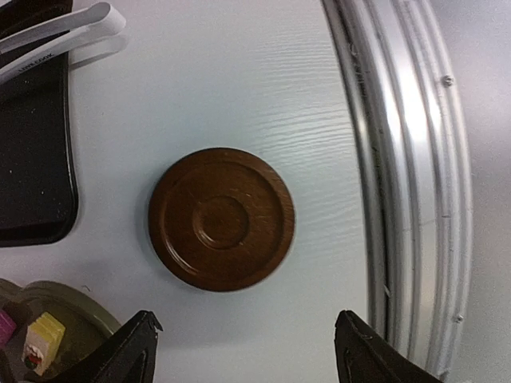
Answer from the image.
How much reach is still needed along the approach axis to get level with the brown coaster located at (220, 219) (meters)?
0.108 m.
left or right of the gripper, the brown coaster located at (220, 219)?
Left.
